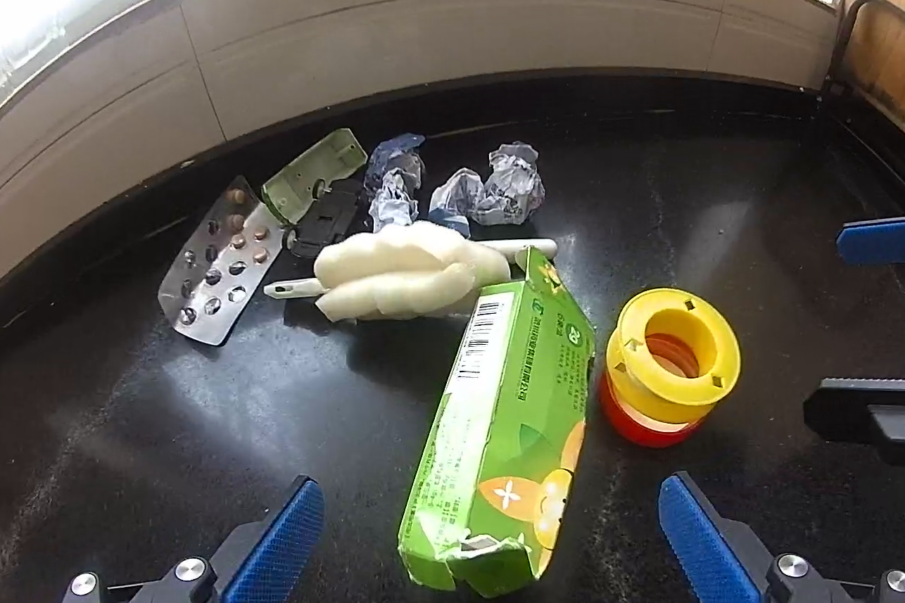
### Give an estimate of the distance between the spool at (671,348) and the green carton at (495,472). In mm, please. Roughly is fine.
105 mm

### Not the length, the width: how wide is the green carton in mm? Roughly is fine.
48 mm

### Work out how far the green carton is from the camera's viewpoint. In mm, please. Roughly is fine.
124 mm

